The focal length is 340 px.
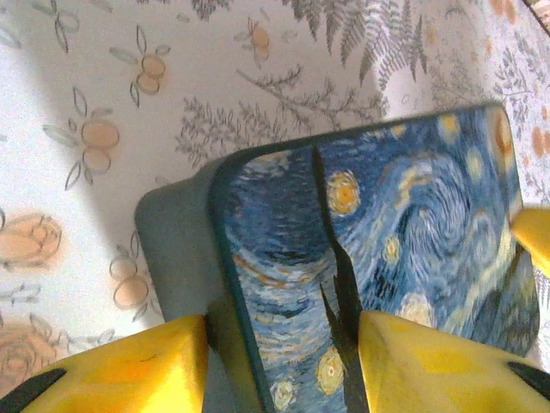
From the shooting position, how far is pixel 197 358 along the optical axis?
83 millimetres

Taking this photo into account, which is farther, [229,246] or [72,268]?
[72,268]

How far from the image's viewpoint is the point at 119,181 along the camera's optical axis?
129 millimetres

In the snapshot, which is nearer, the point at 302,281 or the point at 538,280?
the point at 302,281

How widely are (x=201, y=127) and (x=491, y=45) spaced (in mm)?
356

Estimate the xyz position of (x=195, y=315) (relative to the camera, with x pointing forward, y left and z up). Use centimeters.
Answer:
(8.8, 2.2, -2.9)

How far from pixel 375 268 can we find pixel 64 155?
0.113 meters

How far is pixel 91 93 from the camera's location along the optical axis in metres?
0.125

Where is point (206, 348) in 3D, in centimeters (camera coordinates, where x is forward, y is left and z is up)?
(9.1, 1.9, -3.9)

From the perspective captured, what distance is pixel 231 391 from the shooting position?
0.283 feet

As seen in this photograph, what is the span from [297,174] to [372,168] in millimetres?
29

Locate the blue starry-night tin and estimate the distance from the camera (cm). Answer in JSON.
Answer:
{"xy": [412, 223], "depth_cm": 11.1}

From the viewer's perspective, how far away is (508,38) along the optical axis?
38.0 centimetres

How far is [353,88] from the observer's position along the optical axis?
21.4 cm

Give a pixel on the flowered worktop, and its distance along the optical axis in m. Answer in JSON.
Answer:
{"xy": [77, 103], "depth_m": 0.122}

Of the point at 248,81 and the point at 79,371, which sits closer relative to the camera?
the point at 79,371

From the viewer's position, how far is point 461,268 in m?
0.130

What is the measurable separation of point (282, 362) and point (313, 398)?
0.047ft

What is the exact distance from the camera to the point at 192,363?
7.9cm
